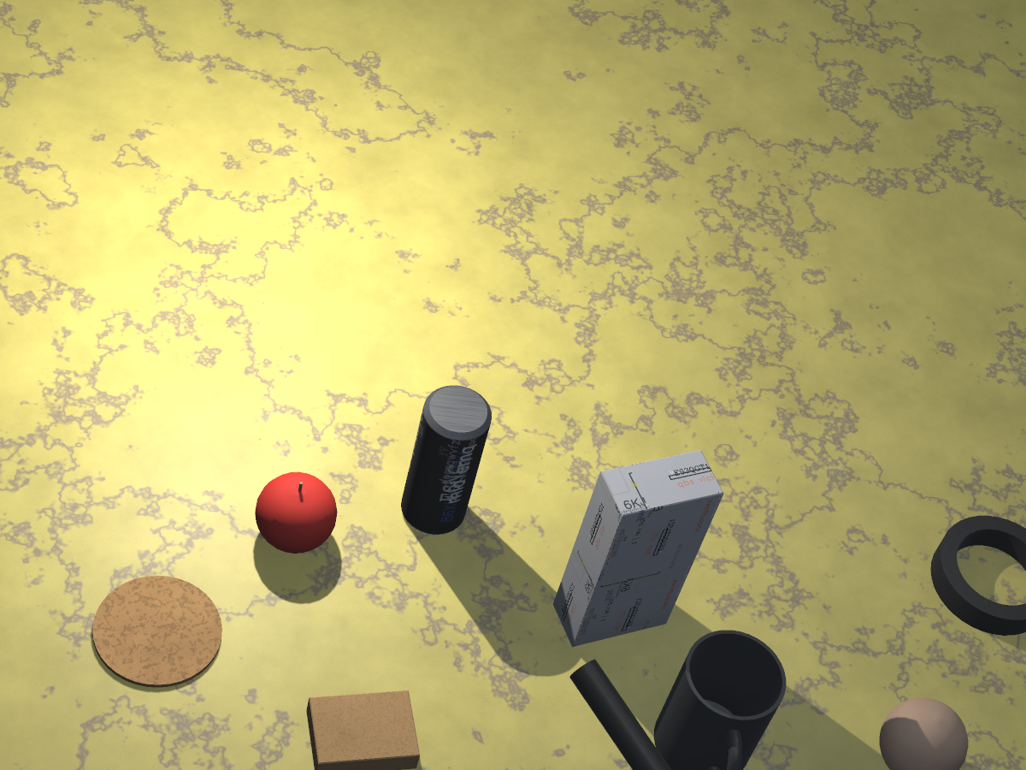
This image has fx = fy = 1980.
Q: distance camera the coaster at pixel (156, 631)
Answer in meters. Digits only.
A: 1.49
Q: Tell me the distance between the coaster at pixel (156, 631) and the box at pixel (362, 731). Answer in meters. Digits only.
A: 0.18
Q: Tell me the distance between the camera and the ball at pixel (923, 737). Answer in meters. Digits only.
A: 1.49
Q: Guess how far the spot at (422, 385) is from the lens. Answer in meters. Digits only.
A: 1.70
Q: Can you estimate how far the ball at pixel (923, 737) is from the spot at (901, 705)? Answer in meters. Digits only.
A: 0.04
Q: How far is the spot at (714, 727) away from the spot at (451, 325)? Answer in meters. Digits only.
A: 0.47
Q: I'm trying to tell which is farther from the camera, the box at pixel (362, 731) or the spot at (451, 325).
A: spot at (451, 325)
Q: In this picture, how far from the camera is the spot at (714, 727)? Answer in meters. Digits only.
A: 1.44
